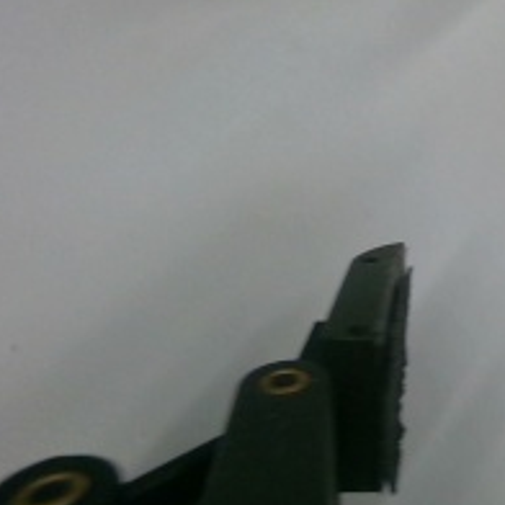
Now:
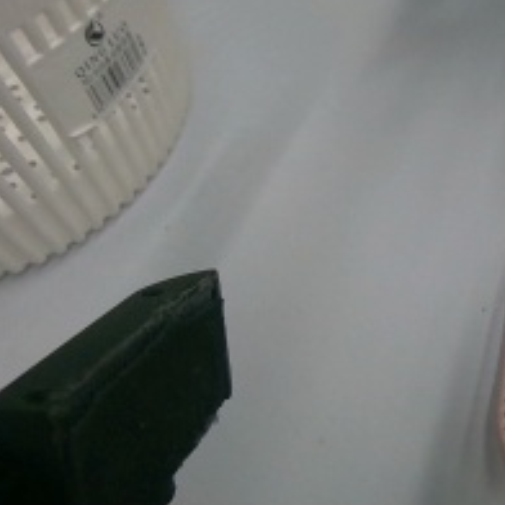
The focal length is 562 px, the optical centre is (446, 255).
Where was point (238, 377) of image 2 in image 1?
[457, 105]
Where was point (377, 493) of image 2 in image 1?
out of view
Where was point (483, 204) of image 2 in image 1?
out of view
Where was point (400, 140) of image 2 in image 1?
out of view
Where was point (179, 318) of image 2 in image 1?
on the gripper
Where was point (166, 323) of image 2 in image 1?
on the gripper
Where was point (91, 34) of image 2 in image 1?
out of view
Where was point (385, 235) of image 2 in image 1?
out of view
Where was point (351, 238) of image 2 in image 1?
out of view
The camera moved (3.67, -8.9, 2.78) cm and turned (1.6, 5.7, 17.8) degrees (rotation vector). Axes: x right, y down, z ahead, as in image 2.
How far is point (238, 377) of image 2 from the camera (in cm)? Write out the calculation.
Match in image 1: (457, 105)
Lens distortion: small
Without the rotation = (457, 105) rotated by (-1.6, -5.7, -17.8) degrees = (358, 133)
Disparity in y = 133 - 377 = -244 px
Pixels from centre = 133 - 255 = -122 px
Depth = (focal length * move down - pixels from centre * move ahead) / disparity = (562 * (-8.9) - (-122) * 2.78) / (-244) = (-5001.8 - (-339.16)) / (-244) = -4662.64 / (-244) = 19.1 cm
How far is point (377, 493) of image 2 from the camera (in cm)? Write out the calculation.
Match in image 1: out of view, so can't triangulate
Depth ~ 17.3 cm
